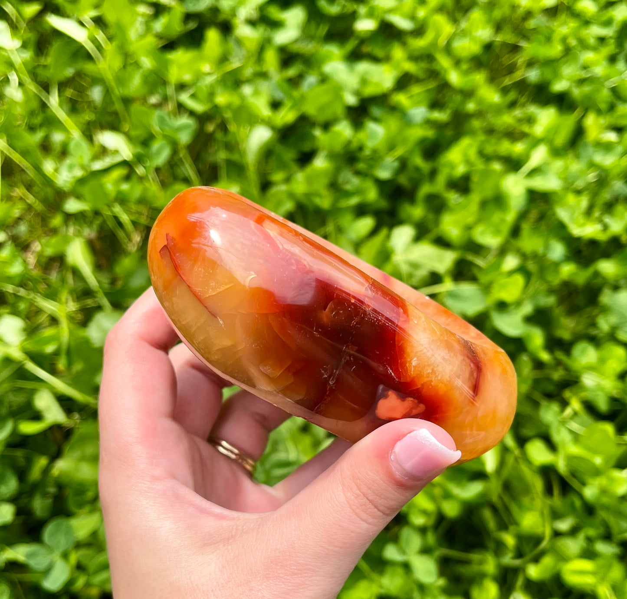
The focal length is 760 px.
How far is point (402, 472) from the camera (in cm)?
14.5
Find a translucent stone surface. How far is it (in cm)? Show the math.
Pixel: (322, 325)
Edges: (151, 238), (510, 423)
Span in the image = sqrt((510 - 151)^2 + (423 - 238)^2) = 404 px
Physical span ≈ 8.1 cm
Distance from the camera = focal length * physical span / span in the image = 760 * 8.1 / 404 = 15.2 cm
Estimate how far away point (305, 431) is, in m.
0.224
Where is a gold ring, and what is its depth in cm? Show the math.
Pixel: (232, 453)
Edges: (208, 437), (254, 468)
Span in the image = sqrt((254 - 208)^2 + (468 - 437)^2) = 55 px
Physical span ≈ 1.5 cm
Distance from the camera = focal length * physical span / span in the image = 760 * 1.5 / 55 = 20.7 cm
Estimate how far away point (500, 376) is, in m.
0.166
